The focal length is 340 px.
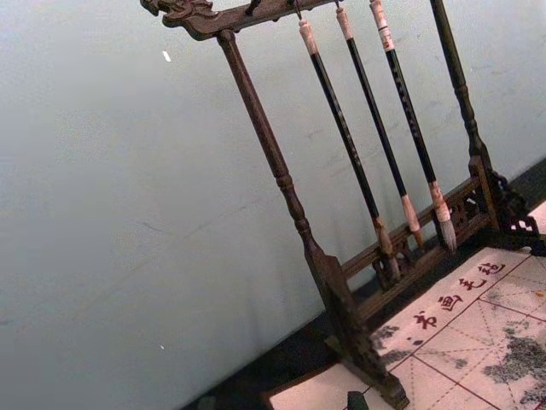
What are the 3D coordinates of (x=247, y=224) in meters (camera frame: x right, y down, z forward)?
(-0.030, 0.027, 0.381)

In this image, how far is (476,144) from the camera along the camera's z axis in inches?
12.86

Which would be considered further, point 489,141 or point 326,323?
point 489,141

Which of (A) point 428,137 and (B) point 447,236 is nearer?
(B) point 447,236

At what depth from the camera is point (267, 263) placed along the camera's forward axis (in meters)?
0.392

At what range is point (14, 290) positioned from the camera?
314 mm

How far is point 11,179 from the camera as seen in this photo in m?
0.305

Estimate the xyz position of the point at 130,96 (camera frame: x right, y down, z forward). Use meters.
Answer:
(-0.141, -0.101, 0.327)

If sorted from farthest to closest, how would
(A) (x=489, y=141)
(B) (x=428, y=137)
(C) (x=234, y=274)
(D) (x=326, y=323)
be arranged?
(A) (x=489, y=141) > (B) (x=428, y=137) > (C) (x=234, y=274) > (D) (x=326, y=323)

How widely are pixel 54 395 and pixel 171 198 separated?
0.227 meters

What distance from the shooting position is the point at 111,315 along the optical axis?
34.5 centimetres

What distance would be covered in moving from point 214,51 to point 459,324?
1.103ft

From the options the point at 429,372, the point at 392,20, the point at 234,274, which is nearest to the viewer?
the point at 429,372

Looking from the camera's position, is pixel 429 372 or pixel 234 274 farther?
pixel 234 274

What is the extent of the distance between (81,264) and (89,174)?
0.090 meters

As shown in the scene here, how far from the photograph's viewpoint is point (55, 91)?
305 millimetres

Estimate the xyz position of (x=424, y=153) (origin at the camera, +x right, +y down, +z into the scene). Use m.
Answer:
(0.134, -0.042, 0.300)

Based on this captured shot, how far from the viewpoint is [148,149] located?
13.32 inches

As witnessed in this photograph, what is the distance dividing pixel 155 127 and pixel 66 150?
0.084 metres

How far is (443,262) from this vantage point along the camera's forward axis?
30.9 cm

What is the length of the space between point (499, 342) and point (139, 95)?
1.182 ft

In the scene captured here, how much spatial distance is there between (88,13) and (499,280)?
0.425 metres

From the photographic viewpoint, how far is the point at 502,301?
24.4cm
